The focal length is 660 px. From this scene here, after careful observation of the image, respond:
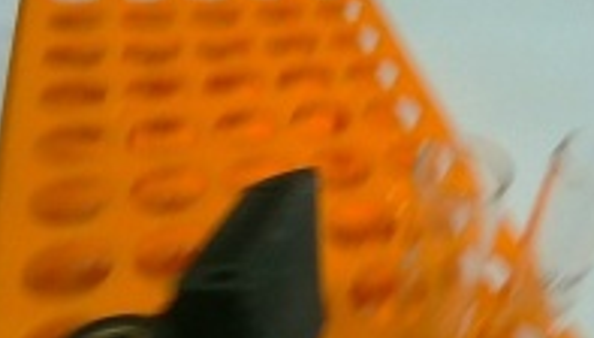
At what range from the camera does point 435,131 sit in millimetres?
200

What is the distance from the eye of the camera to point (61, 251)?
162mm

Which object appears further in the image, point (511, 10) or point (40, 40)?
point (511, 10)

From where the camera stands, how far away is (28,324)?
0.147 m

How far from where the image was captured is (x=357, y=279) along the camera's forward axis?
0.155 metres

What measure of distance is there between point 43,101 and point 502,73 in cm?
20.3

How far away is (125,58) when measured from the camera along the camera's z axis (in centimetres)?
22.5

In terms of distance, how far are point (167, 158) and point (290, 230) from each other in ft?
0.349

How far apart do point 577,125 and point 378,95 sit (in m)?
0.121

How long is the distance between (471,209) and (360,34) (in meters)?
0.145

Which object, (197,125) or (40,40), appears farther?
(40,40)

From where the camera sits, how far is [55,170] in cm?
18.4

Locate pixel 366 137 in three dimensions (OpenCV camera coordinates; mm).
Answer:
(21, -9, 196)

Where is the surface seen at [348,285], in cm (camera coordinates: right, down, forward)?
(1.2, 2.7, 15.4)

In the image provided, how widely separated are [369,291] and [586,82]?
0.214 meters

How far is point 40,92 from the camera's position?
210 mm

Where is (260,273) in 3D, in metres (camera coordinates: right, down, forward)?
(-0.004, 0.012, 0.076)

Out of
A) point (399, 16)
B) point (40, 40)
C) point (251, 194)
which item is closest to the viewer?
point (251, 194)

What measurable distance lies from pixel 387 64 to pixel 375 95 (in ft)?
0.071

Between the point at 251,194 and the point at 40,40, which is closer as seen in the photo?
the point at 251,194

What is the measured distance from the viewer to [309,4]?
258 mm

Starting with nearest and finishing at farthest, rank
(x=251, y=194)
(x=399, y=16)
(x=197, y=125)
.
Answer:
(x=251, y=194), (x=197, y=125), (x=399, y=16)

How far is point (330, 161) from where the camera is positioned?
7.43 inches
